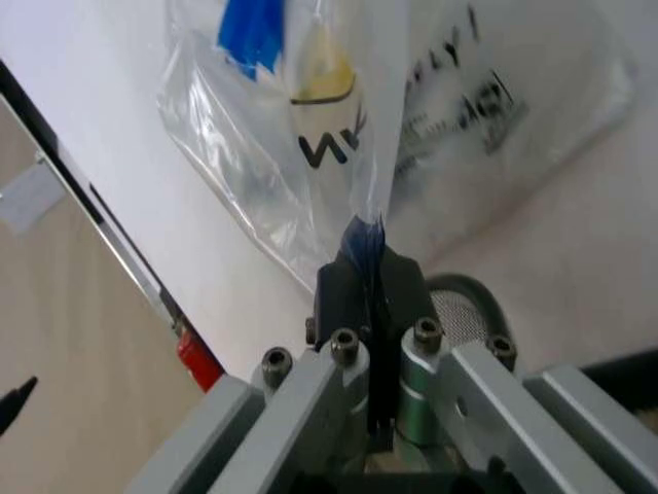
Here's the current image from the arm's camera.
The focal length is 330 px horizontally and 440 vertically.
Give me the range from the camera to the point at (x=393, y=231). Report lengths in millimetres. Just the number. 404
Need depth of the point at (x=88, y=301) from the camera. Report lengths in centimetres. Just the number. 188.4
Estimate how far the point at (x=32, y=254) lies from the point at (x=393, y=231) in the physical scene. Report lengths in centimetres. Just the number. 224.5
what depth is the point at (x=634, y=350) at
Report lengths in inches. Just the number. 13.0
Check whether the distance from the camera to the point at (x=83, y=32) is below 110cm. Yes.
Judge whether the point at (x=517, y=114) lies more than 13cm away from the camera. Yes.
